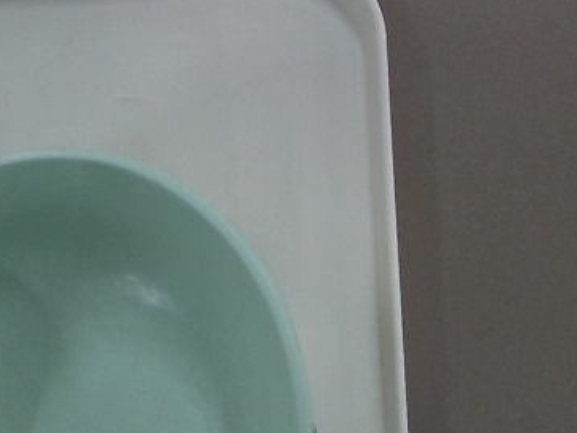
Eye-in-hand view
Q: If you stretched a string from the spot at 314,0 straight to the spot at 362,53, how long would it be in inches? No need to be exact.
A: 1 in
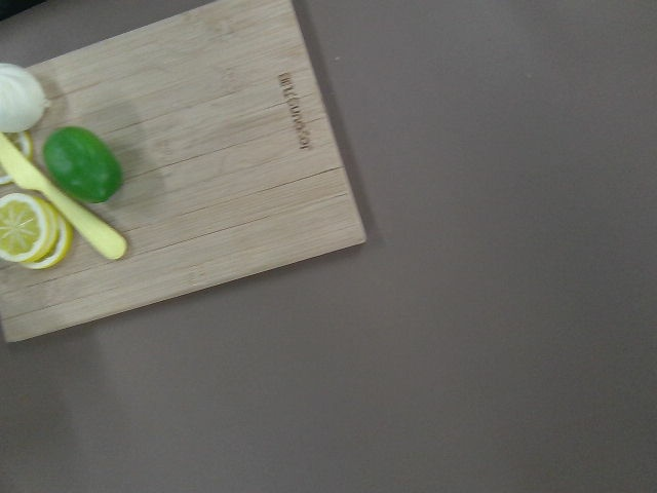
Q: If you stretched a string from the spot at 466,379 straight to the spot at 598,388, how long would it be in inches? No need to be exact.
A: 4 in
